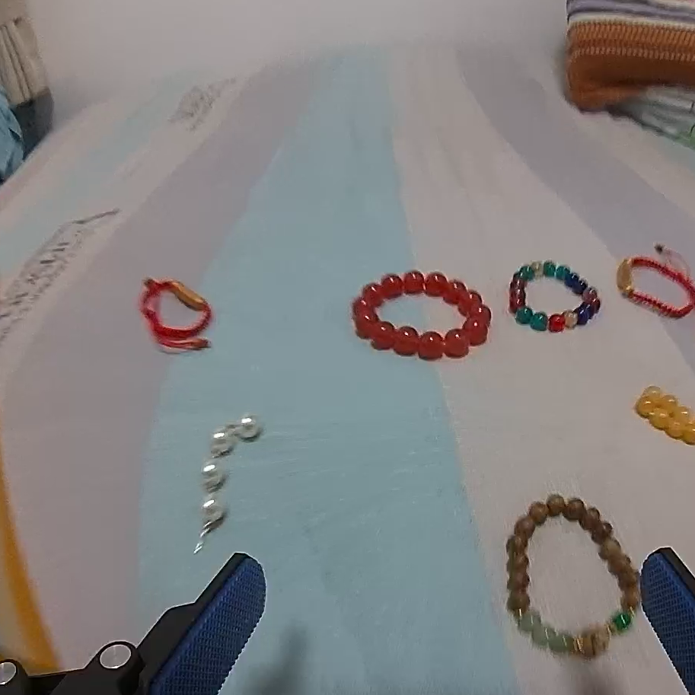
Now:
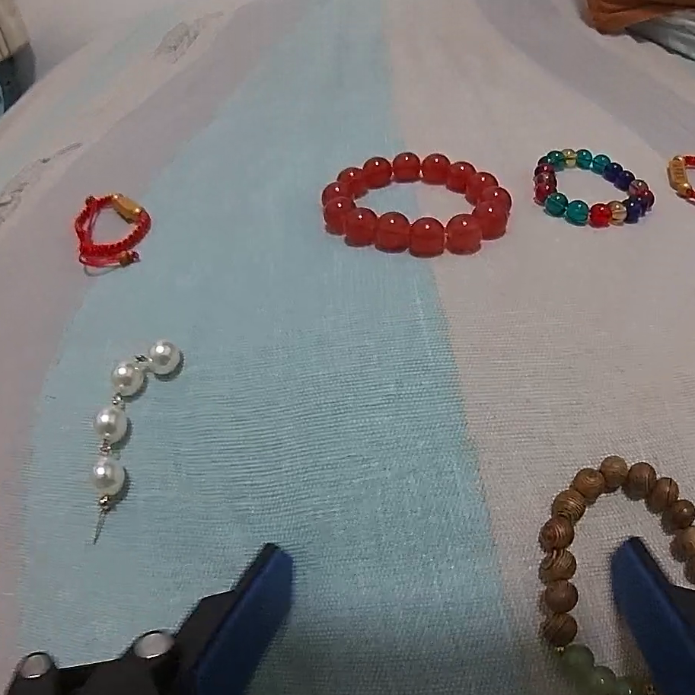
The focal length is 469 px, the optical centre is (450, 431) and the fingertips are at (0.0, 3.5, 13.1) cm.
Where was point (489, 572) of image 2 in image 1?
[475, 567]
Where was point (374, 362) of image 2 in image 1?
[401, 435]
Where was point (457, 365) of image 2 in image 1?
[455, 438]
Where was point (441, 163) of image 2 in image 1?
[440, 280]
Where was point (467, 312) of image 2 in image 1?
[460, 401]
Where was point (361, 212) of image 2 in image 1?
[383, 324]
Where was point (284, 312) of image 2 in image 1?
[334, 397]
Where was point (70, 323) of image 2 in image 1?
[161, 393]
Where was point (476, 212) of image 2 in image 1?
[465, 325]
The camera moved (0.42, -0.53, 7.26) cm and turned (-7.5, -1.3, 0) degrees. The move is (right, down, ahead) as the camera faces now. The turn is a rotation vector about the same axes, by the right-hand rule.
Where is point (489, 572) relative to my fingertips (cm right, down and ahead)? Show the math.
Match in image 1: (475, 567)
Lens distortion: small
With the camera's turn undone = (475, 567) rotated by (7.5, 1.3, 0) degrees = (485, 503)
Disparity in y = 503 - 572 = -69 px
Pixels from centre = 503 - 431 = 72 px
Depth = (focal length * move down - pixels from centre * move ahead) / disparity = (469 * (-0.53) - 72 * 7.26) / (-69) = (-248.57 - 522.72) / (-69) = -771.29 / (-69) = 11.2 cm
Right of the camera = (x - centre x) * depth / focal length = (489 - 450) * 11.2 / 469 = 0.9 cm
Down from the camera = (y - centre y) * depth / focal length = (572 - 431) * 11.2 / 469 = 3.4 cm
Offset = (right, down, depth) - fingertips = (0.9, 3.4, 11.2) - (0.0, 3.5, 13.1) = (0.9, -0.1, -1.9) cm
Is that point where the fingertips would close? yes
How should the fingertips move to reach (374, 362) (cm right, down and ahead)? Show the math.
Match in image 1: (401, 435)
Lens distortion: small
With the camera's turn undone = (401, 435) rotated by (7.5, 1.3, 0) degrees = (411, 373)
Disparity in x = 411 - 374 = 37 px
Pixels from centre = 411 - 450 = -39 px
Depth = (focal length * move right - pixels from centre * move ahead) / disparity = (469 * 0.42 - (-39) * 7.26) / 37 = (196.98 - (-283.14)) / 37 = 480.12 / 37 = 13.0 cm
Right of the camera = (x - centre x) * depth / focal length = (374 - 450) * 13.0 / 469 = -2.1 cm
Down from the camera = (y - centre y) * depth / focal length = (362 - 431) * 13.0 / 469 = -1.9 cm
Offset = (right, down, depth) - fingertips = (-2.1, -1.9, 13.0) - (0.0, 3.5, 13.1) = (-2.1, -5.4, -0.1) cm
Is that point where the fingertips would close? no
